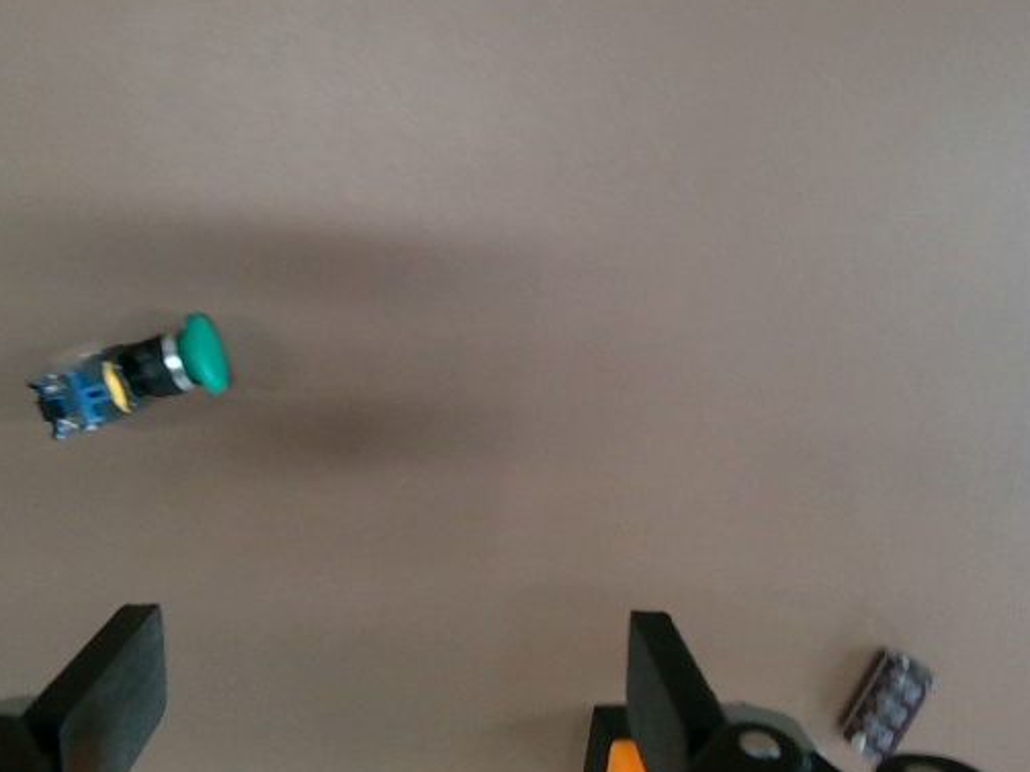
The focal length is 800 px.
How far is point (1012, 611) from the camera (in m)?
0.499
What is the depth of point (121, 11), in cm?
34.8
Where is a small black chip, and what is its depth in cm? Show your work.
Location: (885, 697)
Edge pixels: (856, 753), (911, 657)
Span in the image = √((911 − 856)² + (753 − 657)²) = 111 px
Real span ≈ 6.8 cm
Depth = focal length × real span ÷ span in the image = 800 × 6.8 ÷ 111 = 49.0 cm
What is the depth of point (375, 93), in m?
0.372
